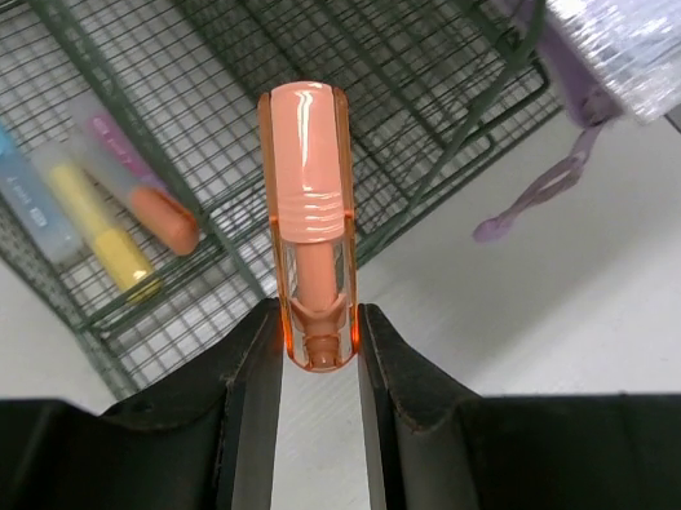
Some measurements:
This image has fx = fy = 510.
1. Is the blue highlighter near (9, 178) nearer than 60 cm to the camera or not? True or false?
True
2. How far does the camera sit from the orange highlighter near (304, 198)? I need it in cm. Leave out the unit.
14.1
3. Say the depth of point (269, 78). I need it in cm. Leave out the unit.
36.4
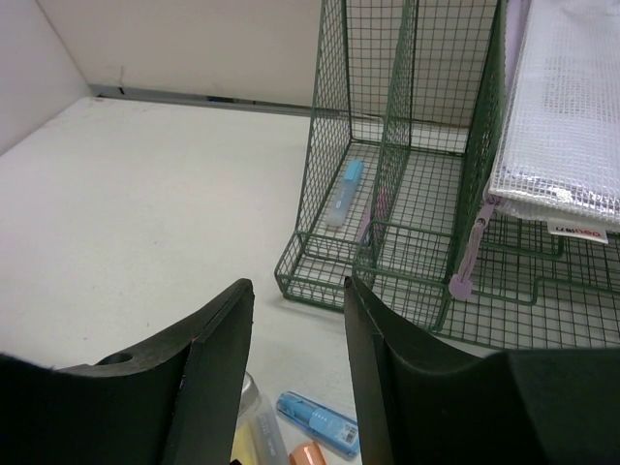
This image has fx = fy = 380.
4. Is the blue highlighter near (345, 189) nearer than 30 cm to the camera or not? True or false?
False
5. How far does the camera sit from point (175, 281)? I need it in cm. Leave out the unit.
47.3
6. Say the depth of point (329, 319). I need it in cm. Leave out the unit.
41.3
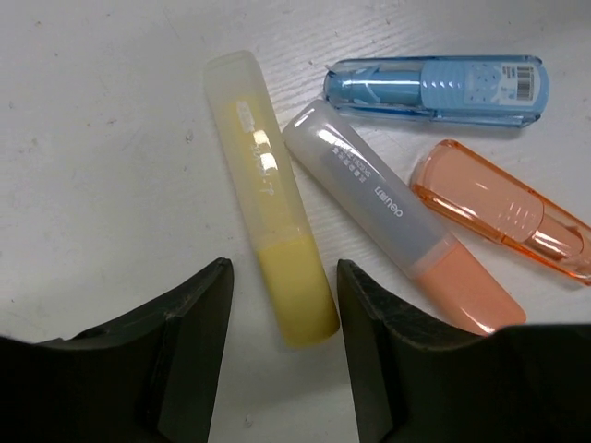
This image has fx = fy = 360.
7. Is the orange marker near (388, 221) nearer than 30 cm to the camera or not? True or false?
True
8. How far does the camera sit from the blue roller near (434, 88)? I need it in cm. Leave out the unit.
13.7
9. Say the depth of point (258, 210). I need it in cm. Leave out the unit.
14.2
